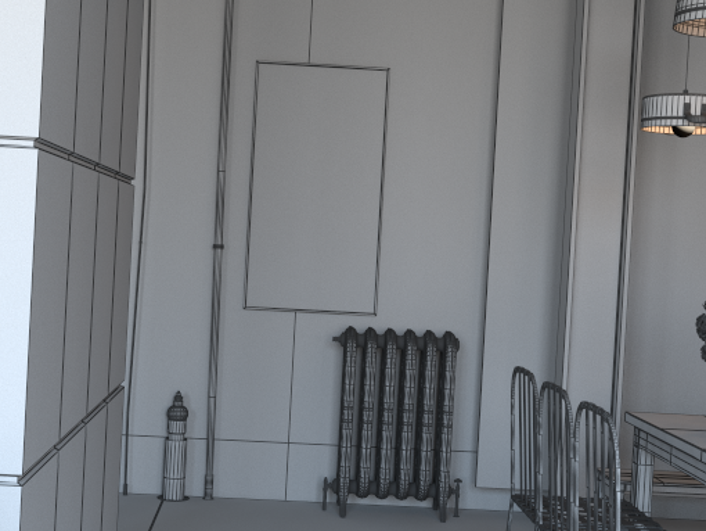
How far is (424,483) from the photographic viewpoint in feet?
20.8

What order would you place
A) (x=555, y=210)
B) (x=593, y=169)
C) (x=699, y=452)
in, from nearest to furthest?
(x=699, y=452), (x=593, y=169), (x=555, y=210)

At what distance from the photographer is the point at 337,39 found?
21.7 feet

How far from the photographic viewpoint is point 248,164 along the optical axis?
6.59 m

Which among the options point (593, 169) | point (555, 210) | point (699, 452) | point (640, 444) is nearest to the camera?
point (699, 452)

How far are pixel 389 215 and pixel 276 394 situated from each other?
1.14m

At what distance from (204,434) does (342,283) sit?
1.10 metres

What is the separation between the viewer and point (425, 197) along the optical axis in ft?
21.8

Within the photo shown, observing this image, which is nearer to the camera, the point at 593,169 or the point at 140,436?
the point at 593,169

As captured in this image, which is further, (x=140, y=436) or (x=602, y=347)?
(x=140, y=436)

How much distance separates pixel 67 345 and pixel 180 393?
3.03m

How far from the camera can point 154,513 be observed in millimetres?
6136

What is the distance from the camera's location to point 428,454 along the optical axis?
6.34 m

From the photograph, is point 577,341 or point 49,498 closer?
point 49,498

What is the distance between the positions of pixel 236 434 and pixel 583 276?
80.0 inches

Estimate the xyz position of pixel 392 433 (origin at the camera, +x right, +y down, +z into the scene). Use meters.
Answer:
(0.21, 0.91, 6.67)

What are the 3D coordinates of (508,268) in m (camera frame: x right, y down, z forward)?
(0.82, 0.01, 6.51)

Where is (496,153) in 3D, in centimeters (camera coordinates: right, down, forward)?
(75, -59, 650)

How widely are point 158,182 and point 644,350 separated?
274cm

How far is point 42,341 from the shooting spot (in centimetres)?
313

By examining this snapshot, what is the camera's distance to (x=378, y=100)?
6615 mm

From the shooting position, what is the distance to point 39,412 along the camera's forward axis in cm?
314

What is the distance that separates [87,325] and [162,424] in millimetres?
2772
